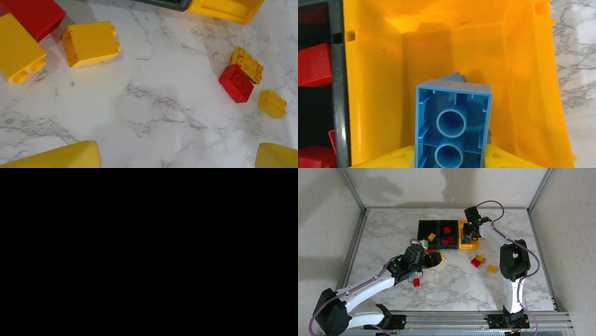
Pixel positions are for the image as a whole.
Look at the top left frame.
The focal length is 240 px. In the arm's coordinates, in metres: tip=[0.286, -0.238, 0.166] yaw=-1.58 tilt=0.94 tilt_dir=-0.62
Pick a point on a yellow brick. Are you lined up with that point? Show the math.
Yellow brick: at (11, 48)
Where the gripper would land, going straight down: (74, 139)
Error right in the picture ≈ -0.059 m
Error up in the picture ≈ 0.066 m
Picture right, in the arm's axes = (cos(yaw), sin(yaw)) = (cos(-1.58), sin(-1.58)) = (-0.009, -1.000)
Picture up, in the arm's axes = (-sin(yaw), cos(yaw)) = (1.000, -0.009)
Move = error right * picture right + error up * picture up = -0.059 * (-0.009, -1.000) + 0.066 * (1.000, -0.009) = (0.067, 0.058) m
New position = tip + move = (0.286, -0.238) + (0.067, 0.058) = (0.353, -0.180) m
Distance to move = sqrt(0.067^2 + 0.058^2) = 0.089 m
Lined up (within 0.02 m)? 0.089 >= 0.02, so no
